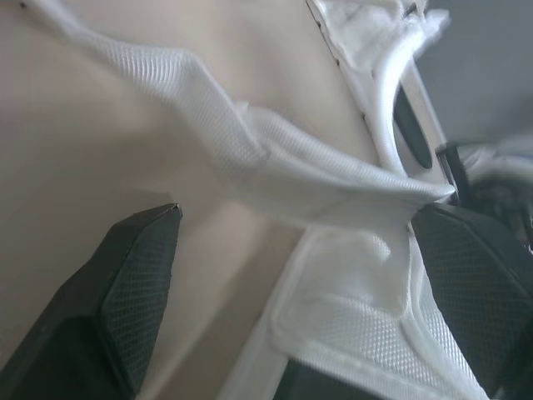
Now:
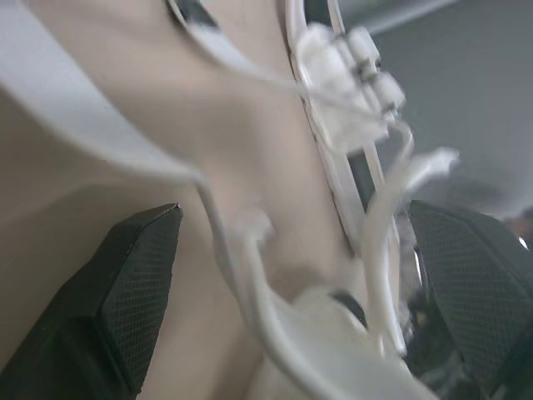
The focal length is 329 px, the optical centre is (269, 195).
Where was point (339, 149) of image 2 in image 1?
[363, 67]
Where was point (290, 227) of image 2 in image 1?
hidden
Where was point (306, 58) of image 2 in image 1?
out of view
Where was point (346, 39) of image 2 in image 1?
out of view
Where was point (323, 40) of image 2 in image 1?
out of view
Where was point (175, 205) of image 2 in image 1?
on the gripper
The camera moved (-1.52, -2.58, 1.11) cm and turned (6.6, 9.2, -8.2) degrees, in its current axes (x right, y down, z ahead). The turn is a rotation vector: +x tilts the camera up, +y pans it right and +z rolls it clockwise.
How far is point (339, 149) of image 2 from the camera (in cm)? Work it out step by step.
Same point in image 1: (363, 67)
Lens distortion: small
Without the rotation = (363, 67) rotated by (-6.6, -9.2, 8.2) degrees = (319, 122)
Disparity in y = 122 − 149 = -27 px
Pixels from centre = 122 − 195 = -73 px
Depth = (focal length × move down − pixels from centre × move ahead) ÷ disparity = (329 × (-2.58) − (-73) × 1.11) ÷ (-27) = (-848.82 − (-81.03)) ÷ (-27) = -767.79 ÷ (-27) = 28.4 cm
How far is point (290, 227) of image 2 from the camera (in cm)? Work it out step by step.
Same point in image 1: hidden, so can't triangulate
Depth ≈ 17.8 cm
